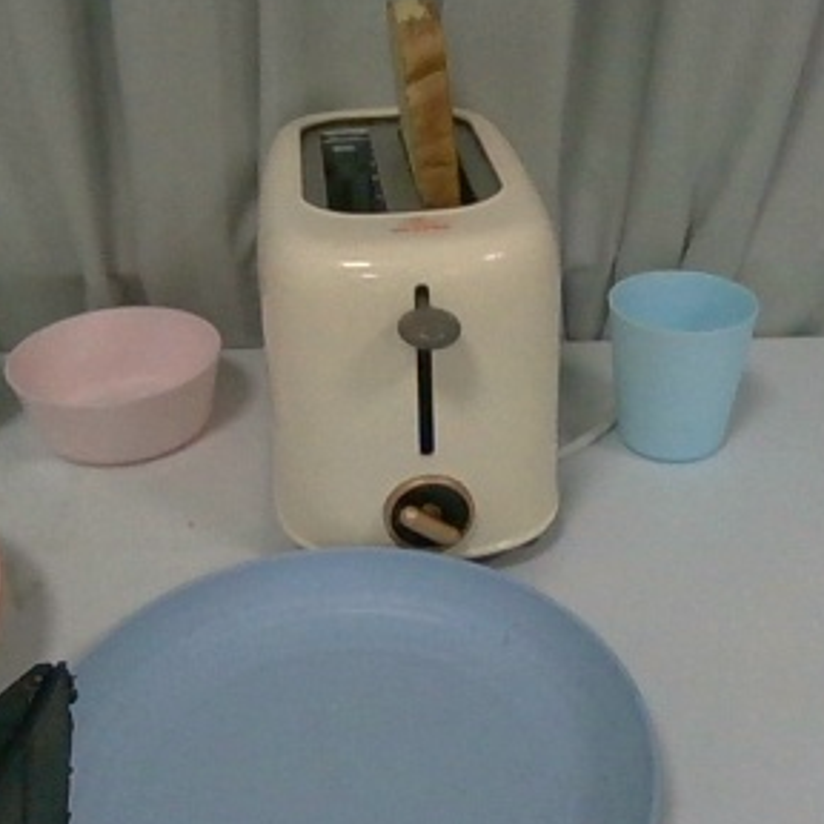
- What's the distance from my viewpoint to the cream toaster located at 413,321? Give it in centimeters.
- About 44.7 centimeters.
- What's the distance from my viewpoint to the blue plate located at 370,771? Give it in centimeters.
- About 42.0 centimeters.
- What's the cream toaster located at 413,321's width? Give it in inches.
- Roughly 4.9 inches.
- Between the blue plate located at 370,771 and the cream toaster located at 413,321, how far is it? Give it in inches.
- ~6.7 inches
